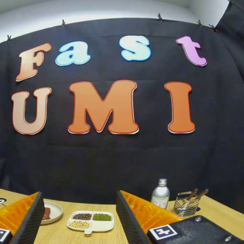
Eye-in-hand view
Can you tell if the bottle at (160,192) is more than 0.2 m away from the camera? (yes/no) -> yes
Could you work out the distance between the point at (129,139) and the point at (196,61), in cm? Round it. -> 78
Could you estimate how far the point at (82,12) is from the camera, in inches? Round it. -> 47
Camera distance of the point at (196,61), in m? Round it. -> 0.94
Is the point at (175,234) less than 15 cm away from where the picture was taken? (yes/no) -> yes
